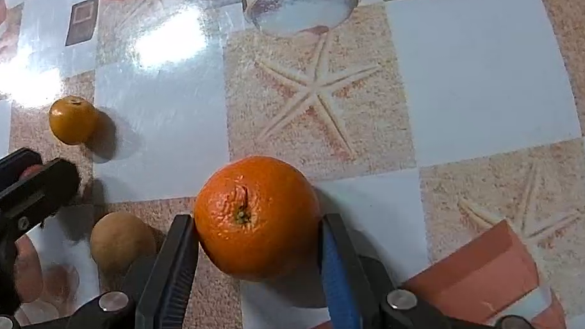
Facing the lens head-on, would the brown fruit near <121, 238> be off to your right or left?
right
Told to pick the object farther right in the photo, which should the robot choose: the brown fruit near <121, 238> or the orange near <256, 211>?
the orange
